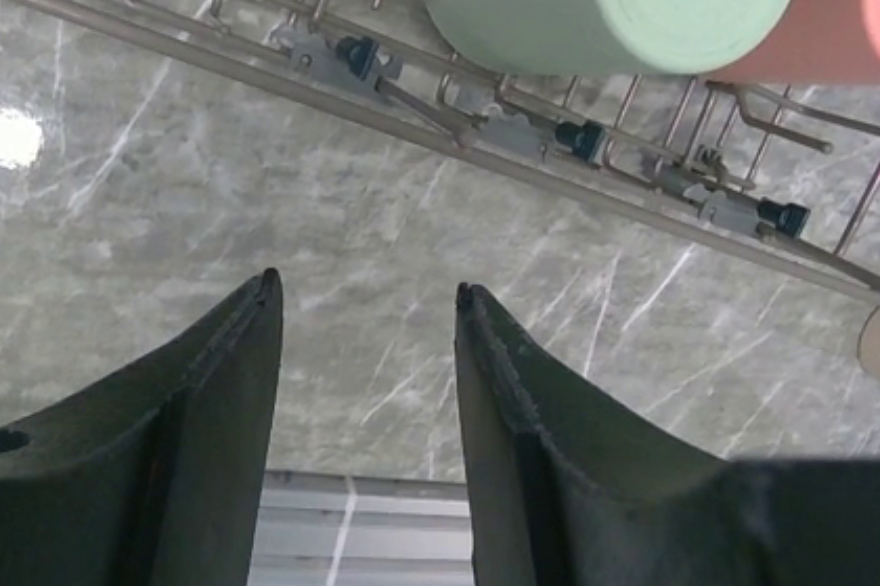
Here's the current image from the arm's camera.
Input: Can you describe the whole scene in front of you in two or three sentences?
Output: I'm looking down at a grey, marble-patterned surface with white veins, and my two dark gripper fingers reach in from the bottom. A metal wire rack with dark blue-green clips runs diagonally across the top, with a pale green rounded item and a pink one at the upper right. A light grey ridged area shows beyond the surface's edge at the bottom.
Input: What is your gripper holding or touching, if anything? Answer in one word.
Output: Nothing
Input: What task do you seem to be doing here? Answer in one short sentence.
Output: I may be working with items at the wire rack, but the exact task isn't clear from this photo.
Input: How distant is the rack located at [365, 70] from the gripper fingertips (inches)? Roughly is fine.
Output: ~4 inches
